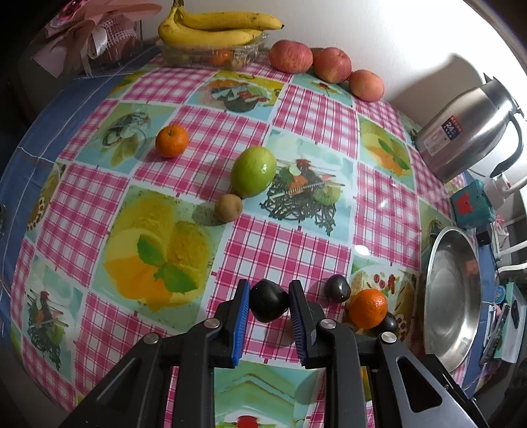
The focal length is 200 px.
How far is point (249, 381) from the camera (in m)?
0.143
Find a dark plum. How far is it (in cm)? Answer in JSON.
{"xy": [266, 305], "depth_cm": 10.9}
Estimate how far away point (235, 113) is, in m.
0.223
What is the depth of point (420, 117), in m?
0.325
